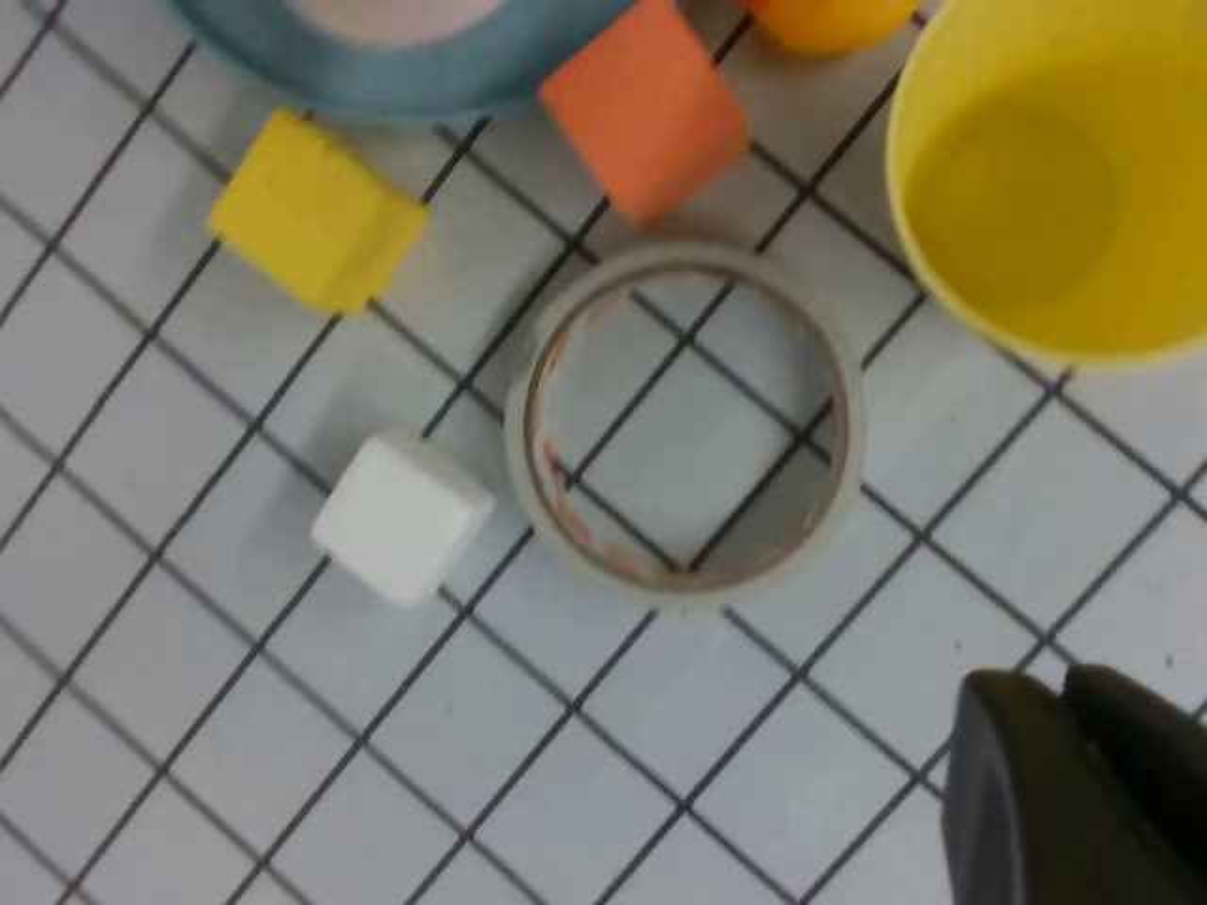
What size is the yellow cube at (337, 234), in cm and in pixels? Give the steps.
Real span ≈ 4.6 cm
Edges: (242, 163), (392, 275)
Span in the image = √((392 − 242)² + (275 − 163)²) = 187 px
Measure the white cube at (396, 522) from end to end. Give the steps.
Real span ≈ 4.0 cm
Edges: (359, 577), (444, 454)
Span in the image = √((444 − 359)² + (577 − 454)²) = 150 px
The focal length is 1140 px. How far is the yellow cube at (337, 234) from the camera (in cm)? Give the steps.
Depth = focal length × real span / span in the image = 1140 × 4.6 / 187 = 28.0 cm
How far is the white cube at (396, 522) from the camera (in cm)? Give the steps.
Depth = focal length × real span / span in the image = 1140 × 4.0 / 150 = 30.4 cm
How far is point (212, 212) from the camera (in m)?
0.33
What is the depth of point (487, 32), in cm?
30.8
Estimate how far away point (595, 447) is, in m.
0.31
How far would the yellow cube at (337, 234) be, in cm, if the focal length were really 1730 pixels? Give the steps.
Depth = focal length × real span / span in the image = 1730 × 4.6 / 187 = 42.6 cm
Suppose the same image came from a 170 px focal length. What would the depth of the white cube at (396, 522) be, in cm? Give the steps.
Depth = focal length × real span / span in the image = 170 × 4.0 / 150 = 4.5 cm
